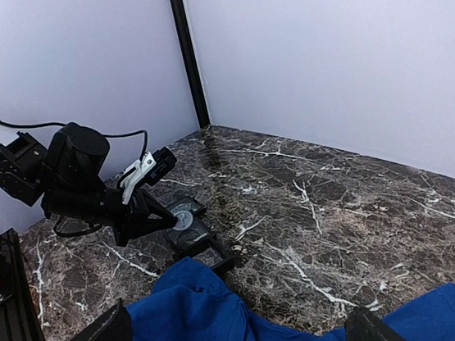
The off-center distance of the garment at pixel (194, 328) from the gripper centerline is 5.2cm to the left.
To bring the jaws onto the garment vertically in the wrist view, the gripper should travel 18.8cm down.
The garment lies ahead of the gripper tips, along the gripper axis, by 12.6cm.
